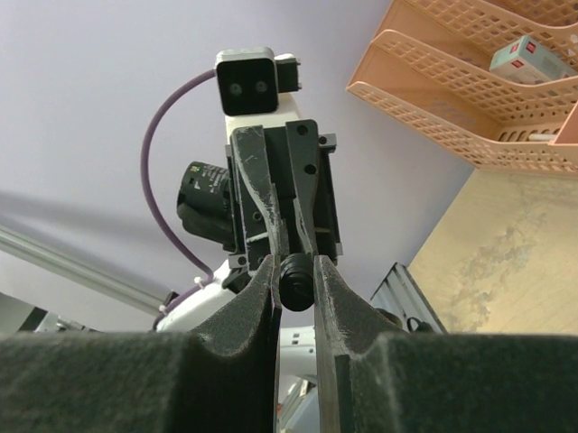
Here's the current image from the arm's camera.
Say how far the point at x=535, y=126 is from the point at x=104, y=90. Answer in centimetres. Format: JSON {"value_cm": 69.7}
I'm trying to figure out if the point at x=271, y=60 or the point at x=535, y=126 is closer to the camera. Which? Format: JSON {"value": "point at x=271, y=60"}
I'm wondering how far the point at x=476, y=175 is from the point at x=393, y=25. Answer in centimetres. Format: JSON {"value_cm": 28.7}
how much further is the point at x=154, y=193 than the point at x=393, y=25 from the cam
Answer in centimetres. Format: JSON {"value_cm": 12.9}
